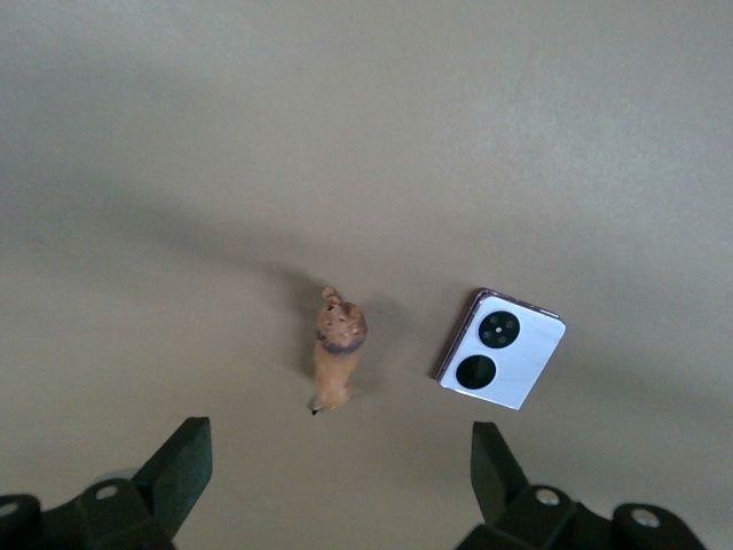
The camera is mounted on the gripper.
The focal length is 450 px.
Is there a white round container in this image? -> No
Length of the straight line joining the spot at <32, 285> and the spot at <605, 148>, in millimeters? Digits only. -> 423
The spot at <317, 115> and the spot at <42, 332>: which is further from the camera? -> spot at <42, 332>
